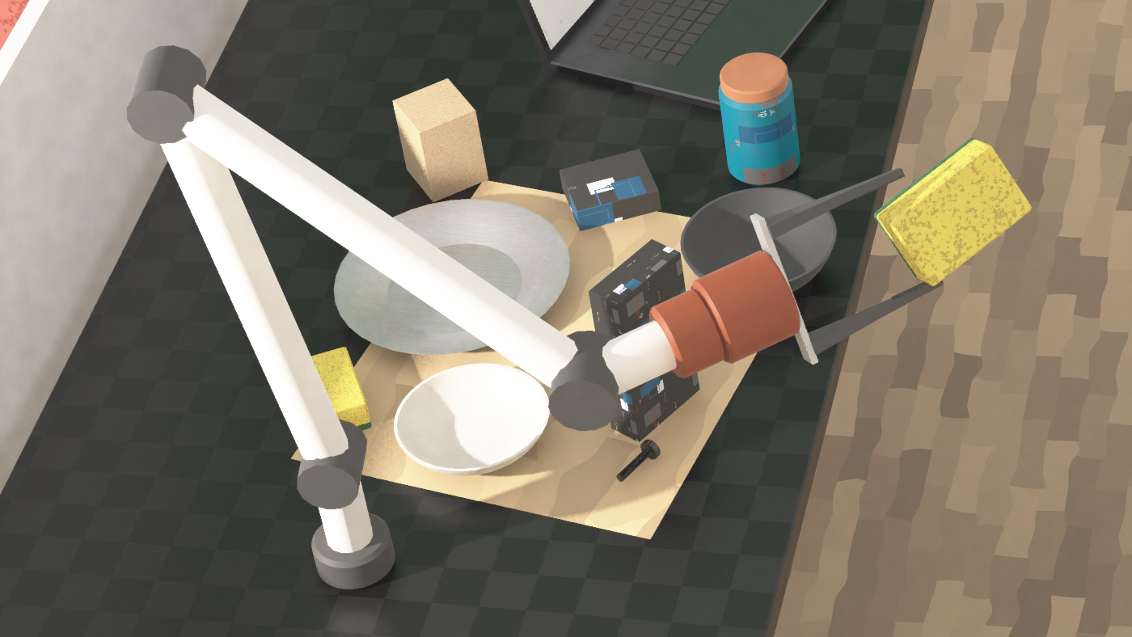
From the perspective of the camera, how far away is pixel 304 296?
328.6 cm

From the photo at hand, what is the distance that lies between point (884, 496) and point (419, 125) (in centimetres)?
101.8

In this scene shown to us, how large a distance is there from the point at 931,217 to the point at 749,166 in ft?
2.190

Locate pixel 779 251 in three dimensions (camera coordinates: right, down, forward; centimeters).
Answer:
(20.8, -6.5, 323.5)

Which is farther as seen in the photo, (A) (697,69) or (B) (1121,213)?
(B) (1121,213)

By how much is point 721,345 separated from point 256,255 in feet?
1.336

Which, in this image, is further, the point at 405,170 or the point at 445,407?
the point at 405,170

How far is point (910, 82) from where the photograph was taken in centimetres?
344.1

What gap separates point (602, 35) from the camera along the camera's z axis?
3.528 meters

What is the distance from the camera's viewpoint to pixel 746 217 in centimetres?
324.9

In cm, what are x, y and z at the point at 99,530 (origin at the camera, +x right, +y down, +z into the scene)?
(-43.3, 19.7, 306.9)

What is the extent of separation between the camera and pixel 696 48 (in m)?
3.491

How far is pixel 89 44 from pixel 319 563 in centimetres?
67.4

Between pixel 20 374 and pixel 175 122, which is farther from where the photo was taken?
pixel 20 374

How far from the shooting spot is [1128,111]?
15.038 feet

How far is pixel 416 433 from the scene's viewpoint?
3092 millimetres

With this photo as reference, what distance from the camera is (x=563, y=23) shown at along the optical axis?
352.3 cm

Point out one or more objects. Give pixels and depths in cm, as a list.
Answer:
- plate (477,243): 330.5 cm
- bowl (737,238): 324.7 cm
